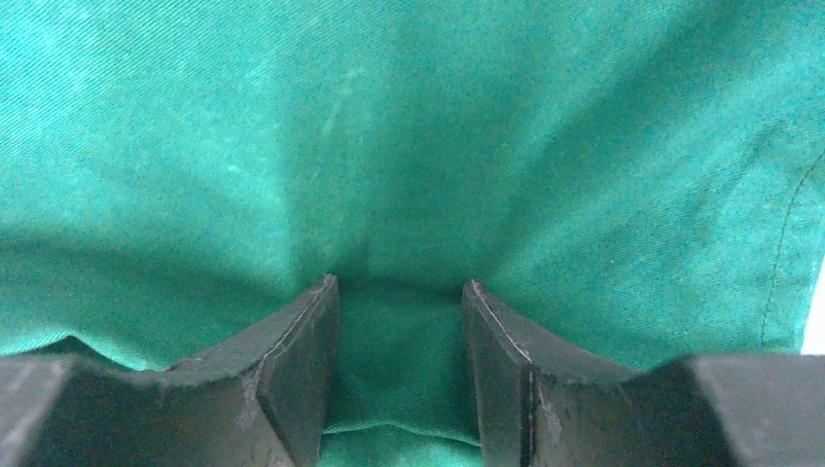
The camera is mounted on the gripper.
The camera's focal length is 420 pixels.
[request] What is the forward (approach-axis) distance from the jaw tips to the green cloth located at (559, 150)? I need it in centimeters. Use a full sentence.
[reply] The fingertips would draw level with the green cloth located at (559, 150) after a forward move of 4.1 cm.
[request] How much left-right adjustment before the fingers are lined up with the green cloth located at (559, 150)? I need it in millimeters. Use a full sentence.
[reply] The left/right gap between the gripper fingers and the green cloth located at (559, 150) measures 59 mm to the right.
